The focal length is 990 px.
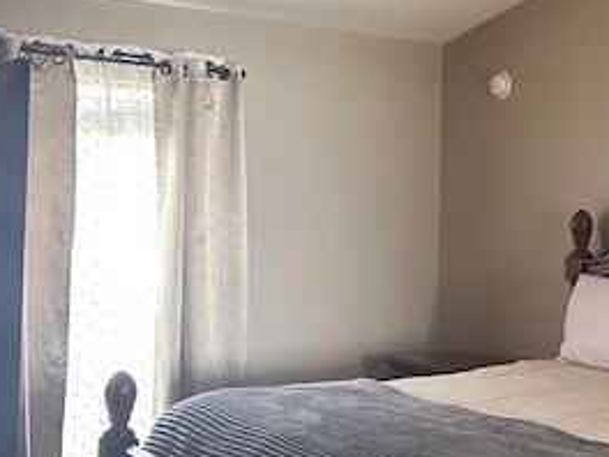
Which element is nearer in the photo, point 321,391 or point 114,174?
point 321,391

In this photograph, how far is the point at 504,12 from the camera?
4741 millimetres

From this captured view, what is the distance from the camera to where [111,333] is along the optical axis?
13.7ft

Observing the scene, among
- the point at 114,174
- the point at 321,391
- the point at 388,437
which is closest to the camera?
the point at 388,437

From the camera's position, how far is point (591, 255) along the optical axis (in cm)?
420

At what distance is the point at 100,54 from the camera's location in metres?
4.07

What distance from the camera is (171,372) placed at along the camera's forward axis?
4257 mm

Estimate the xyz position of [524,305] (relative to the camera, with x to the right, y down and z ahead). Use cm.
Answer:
(105, 37, 464)

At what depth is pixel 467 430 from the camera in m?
2.66

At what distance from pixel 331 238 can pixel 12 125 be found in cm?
393

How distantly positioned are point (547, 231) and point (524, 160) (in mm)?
370

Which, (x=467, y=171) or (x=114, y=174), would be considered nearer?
(x=114, y=174)

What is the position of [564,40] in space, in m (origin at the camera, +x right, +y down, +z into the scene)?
(1.19, -0.86, 4.42)

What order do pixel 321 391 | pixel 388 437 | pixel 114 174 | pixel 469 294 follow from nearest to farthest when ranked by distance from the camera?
pixel 388 437, pixel 321 391, pixel 114 174, pixel 469 294

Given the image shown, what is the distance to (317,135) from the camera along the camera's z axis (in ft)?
15.5

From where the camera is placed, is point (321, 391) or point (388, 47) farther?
point (388, 47)

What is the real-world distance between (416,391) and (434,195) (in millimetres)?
1981

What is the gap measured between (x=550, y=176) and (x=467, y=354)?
0.99m

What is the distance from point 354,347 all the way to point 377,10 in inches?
64.1

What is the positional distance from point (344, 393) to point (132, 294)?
1.35 meters

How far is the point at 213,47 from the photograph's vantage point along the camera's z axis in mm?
4425

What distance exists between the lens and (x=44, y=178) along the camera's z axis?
155 inches

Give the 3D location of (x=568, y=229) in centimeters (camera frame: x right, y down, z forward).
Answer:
(120, 1, 440)
